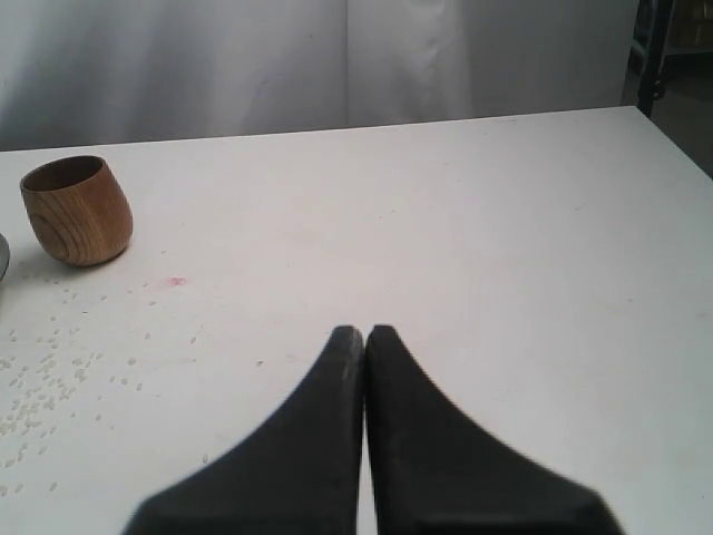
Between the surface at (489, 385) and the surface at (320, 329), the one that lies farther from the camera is the surface at (320, 329).
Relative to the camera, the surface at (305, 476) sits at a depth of 6.4cm.
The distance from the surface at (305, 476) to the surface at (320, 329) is 33.4cm.
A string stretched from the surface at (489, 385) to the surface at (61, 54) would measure 84.9cm.
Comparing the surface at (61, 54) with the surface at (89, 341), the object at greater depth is the surface at (61, 54).
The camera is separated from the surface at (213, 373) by 36.7cm.
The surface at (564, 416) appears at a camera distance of 31.8cm.
